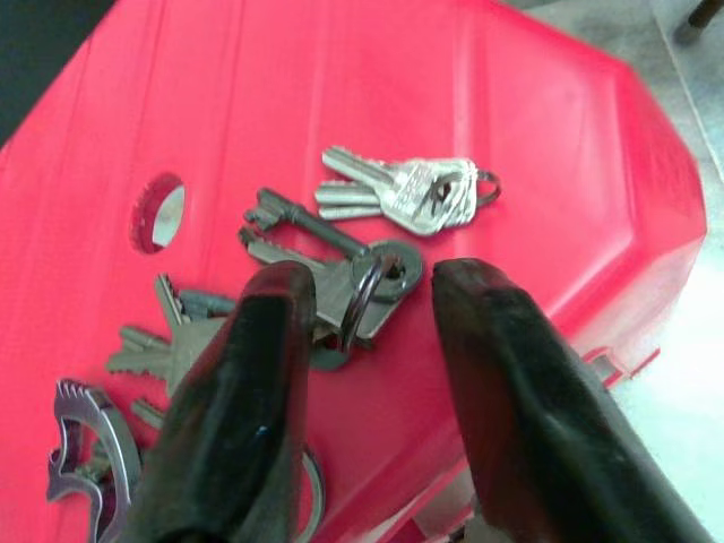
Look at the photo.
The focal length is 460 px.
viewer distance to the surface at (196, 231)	158 millimeters.
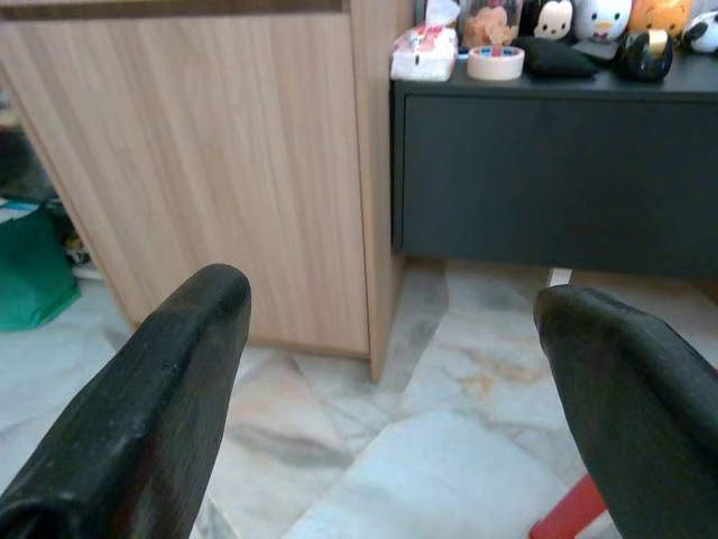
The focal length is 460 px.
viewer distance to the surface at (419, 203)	865 millimeters.
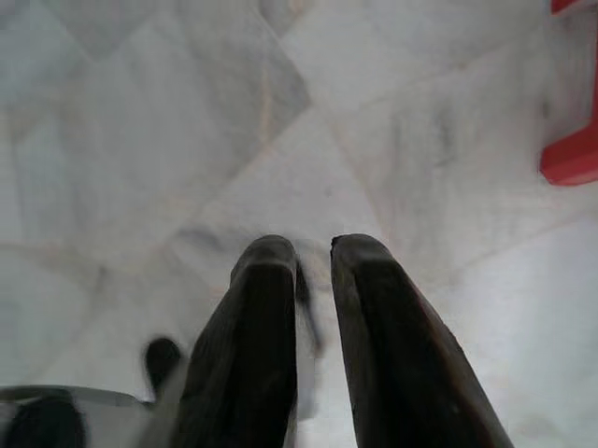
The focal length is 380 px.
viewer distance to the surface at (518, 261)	612 millimeters.
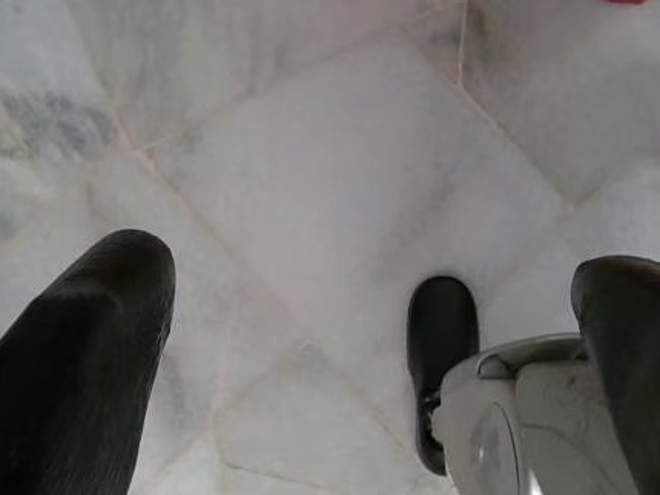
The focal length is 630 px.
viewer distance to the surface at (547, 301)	620 millimeters.
